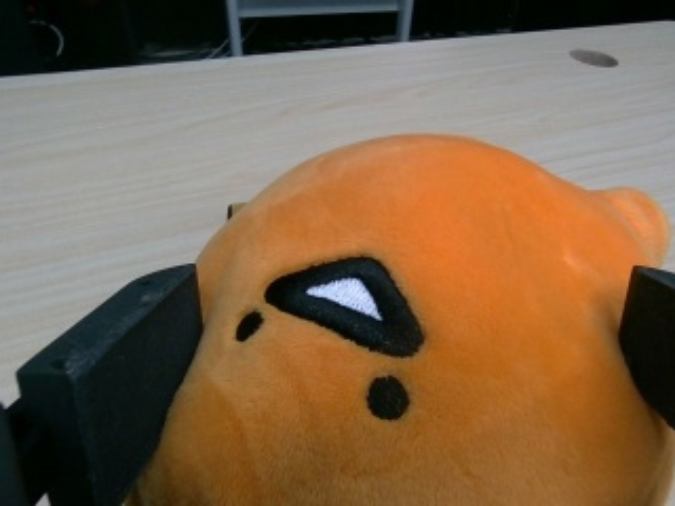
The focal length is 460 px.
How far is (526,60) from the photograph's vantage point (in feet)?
1.442

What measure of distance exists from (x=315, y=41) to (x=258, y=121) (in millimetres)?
2164

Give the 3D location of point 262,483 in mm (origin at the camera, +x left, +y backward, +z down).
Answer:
(11, -69, 35)

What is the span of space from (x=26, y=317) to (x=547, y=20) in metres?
1.590

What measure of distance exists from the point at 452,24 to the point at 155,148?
7.288ft

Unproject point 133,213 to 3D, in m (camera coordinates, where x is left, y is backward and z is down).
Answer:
(0.105, -0.244, -0.020)

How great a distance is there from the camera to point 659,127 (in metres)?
0.346

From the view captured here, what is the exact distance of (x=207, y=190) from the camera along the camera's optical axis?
262mm

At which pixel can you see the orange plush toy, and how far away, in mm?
(429,317), 79 mm

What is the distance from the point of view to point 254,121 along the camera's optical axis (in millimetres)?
322

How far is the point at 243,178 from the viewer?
0.893ft

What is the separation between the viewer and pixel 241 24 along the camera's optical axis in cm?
208.2

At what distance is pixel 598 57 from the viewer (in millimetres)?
454

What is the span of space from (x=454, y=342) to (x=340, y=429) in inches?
0.93

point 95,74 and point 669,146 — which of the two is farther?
point 95,74

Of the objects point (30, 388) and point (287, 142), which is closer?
point (30, 388)

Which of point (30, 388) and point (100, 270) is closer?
point (30, 388)

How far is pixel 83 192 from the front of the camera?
257 mm
